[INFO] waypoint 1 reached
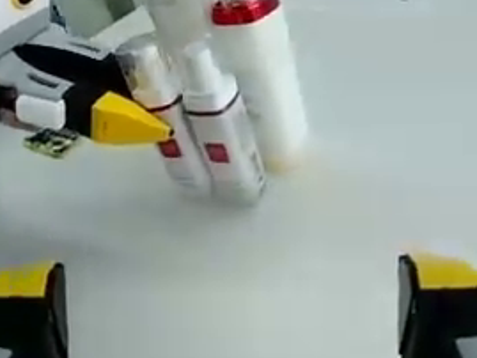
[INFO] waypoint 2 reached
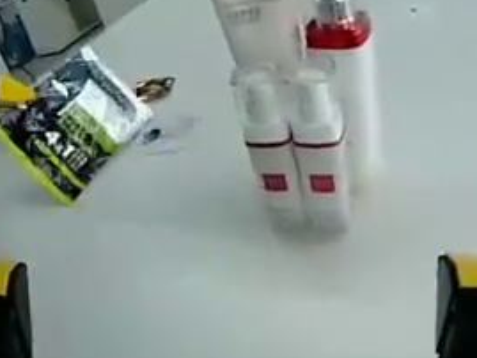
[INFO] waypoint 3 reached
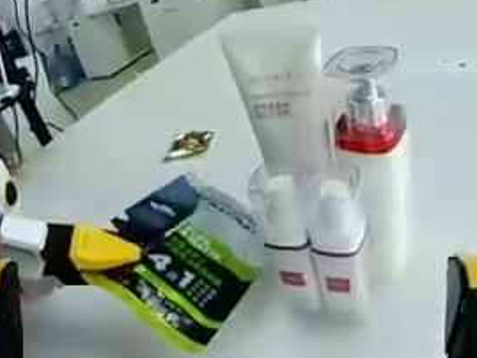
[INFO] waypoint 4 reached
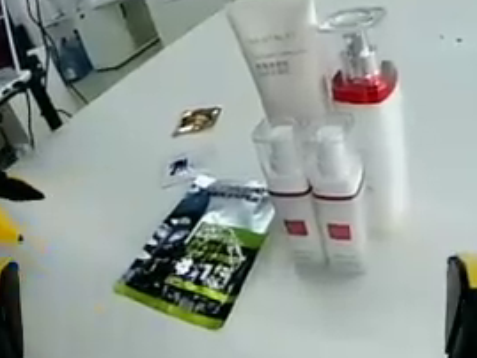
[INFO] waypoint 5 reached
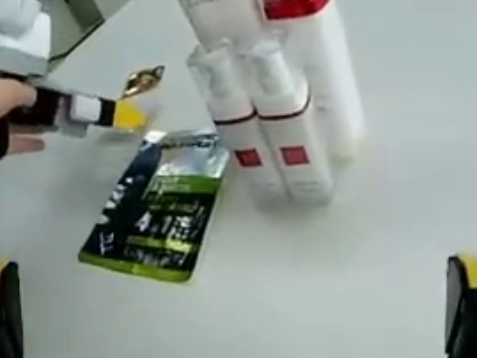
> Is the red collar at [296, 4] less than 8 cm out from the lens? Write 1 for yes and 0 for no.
0
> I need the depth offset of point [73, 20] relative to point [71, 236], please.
305.6 cm
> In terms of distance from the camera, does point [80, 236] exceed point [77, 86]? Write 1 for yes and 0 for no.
0
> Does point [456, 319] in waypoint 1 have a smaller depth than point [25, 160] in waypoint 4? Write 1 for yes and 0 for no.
1
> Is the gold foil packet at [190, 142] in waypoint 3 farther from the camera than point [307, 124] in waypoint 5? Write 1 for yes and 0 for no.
1
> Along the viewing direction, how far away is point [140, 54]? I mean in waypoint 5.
57.9 cm
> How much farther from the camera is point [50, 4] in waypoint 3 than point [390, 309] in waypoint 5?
329.4 cm
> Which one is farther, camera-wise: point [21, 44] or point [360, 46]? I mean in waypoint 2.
Point [21, 44]
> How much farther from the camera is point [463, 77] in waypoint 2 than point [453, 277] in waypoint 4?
24.4 cm
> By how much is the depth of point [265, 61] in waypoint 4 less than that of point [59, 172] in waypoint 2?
12.0 cm
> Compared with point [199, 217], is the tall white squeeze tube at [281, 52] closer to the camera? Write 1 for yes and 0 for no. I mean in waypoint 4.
1
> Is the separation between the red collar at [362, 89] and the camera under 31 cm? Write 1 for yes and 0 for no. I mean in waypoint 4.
1
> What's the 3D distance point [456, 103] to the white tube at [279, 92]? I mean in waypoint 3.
31.0 cm
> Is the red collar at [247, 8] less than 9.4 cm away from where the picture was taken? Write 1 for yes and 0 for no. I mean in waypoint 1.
0
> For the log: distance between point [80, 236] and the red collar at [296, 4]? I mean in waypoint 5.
26.4 cm
